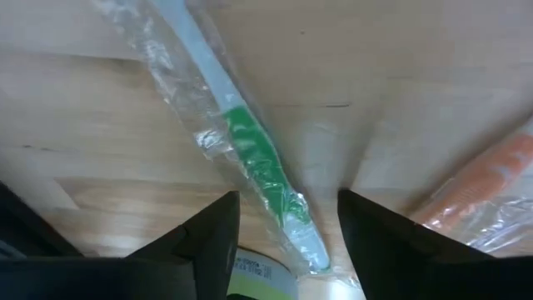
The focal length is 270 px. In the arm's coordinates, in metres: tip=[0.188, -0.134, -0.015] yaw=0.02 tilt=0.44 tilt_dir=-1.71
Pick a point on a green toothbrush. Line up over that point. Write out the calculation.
Green toothbrush: pixel (253, 158)
Going straight down, the gripper lands at: (293, 199)
Error right in the image ≈ -0.016 m
Error up in the image ≈ 0.021 m
Image right, in the arm's axes = (cos(yaw), sin(yaw)) = (cos(0.02), sin(0.02)) = (1.000, 0.020)
Image up, in the arm's axes = (-sin(yaw), cos(yaw)) = (-0.020, 1.000)
Move = error right · image right + error up · image up = -0.016 · (1.000, 0.020) + 0.021 · (-0.020, 1.000) = (-0.016, 0.021) m
Target = tip + move = (0.188, -0.134) + (-0.016, 0.021) = (0.172, -0.113) m
Length of the move = √((-0.016)² + 0.021²) = 0.026 m
Already lined up (within 0.02 m)? 0.026 ≥ 0.02, so no
